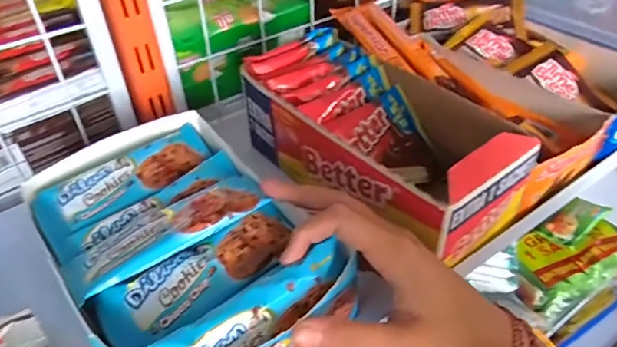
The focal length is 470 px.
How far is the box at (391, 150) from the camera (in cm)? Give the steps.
Edge pixels: (244, 59), (518, 207)
Actual span ~ 25.4 cm
Span in the image = sqrt((518 - 244)**2 + (207 - 59)**2) = 311 px
Depth = focal length * actual span / span in the image = 470 * 25.4 / 311 = 38.4 cm
